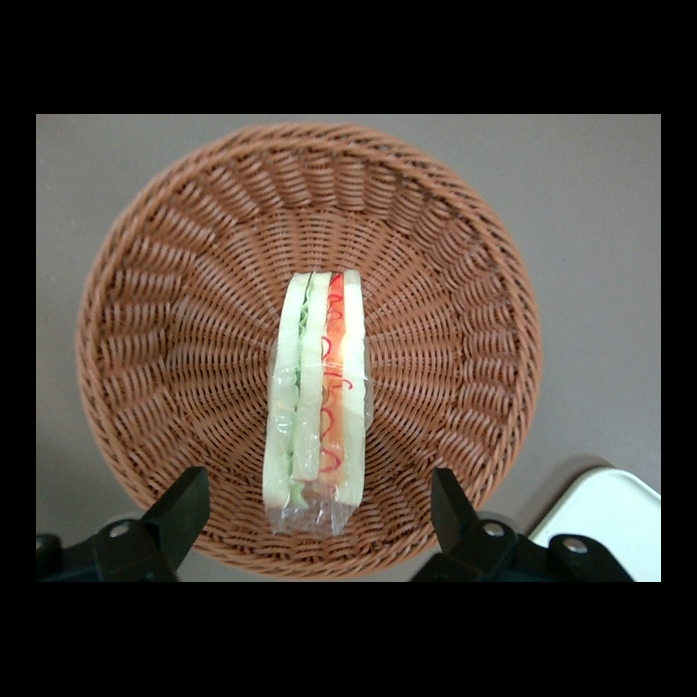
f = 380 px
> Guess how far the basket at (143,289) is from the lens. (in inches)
Approximately 9.9 inches.
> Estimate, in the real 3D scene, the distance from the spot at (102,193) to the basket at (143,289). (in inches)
Approximately 3.5 inches.
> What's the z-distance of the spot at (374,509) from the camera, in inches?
Approximately 11.1 inches.
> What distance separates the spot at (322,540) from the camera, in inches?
Approximately 10.7 inches.
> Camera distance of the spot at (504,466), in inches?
Approximately 9.7 inches.
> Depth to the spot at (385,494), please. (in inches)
Approximately 11.4 inches.
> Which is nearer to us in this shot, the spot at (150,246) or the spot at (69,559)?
The spot at (69,559).
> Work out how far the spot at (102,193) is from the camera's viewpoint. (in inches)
Approximately 10.8 inches.
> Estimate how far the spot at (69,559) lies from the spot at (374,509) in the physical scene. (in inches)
Approximately 8.4 inches.
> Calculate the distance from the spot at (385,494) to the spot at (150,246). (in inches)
Approximately 9.4 inches.
